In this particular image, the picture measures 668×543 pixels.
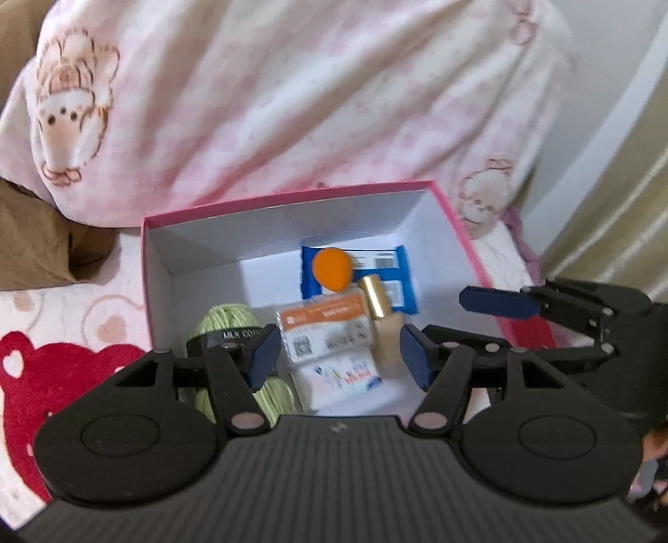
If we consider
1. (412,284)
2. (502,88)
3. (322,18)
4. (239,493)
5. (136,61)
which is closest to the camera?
(239,493)

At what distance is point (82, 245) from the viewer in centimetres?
25.0

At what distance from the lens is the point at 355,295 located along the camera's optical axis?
0.961ft

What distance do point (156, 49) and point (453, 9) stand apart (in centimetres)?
25.6

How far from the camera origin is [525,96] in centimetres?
28.2

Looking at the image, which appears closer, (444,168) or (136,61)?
(136,61)

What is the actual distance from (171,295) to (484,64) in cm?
39.3

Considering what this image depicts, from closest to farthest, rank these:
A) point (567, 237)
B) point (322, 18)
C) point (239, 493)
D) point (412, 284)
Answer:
1. point (239, 493)
2. point (322, 18)
3. point (412, 284)
4. point (567, 237)

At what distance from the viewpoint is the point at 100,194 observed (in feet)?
0.706

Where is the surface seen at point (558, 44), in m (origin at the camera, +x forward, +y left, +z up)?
(0.236, -0.269, 0.264)

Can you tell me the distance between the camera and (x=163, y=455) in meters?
0.045

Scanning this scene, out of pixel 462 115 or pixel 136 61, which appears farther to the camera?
pixel 462 115

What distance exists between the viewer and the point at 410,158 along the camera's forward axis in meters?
0.308

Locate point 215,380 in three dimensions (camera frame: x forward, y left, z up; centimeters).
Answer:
(7.6, 3.3, -3.3)

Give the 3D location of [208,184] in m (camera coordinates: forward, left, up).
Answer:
(0.264, 0.119, 0.070)

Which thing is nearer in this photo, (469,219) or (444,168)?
(444,168)

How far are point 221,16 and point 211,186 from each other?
153mm

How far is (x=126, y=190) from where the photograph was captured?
0.742ft

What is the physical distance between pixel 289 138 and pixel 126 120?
0.147 m

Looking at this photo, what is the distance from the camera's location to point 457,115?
28.3 centimetres

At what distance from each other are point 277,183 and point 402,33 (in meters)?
0.187

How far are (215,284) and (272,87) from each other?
197 millimetres

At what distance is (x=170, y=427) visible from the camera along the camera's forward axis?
0.053 m
